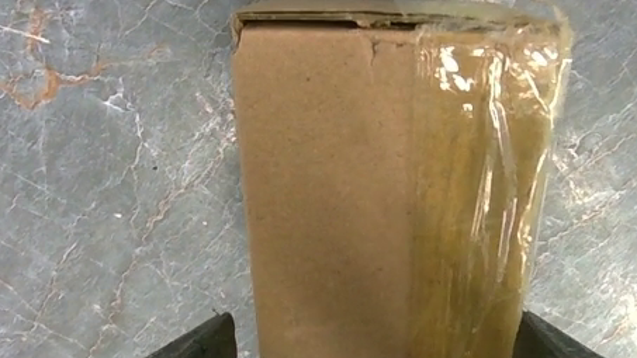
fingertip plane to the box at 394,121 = 0.2 in
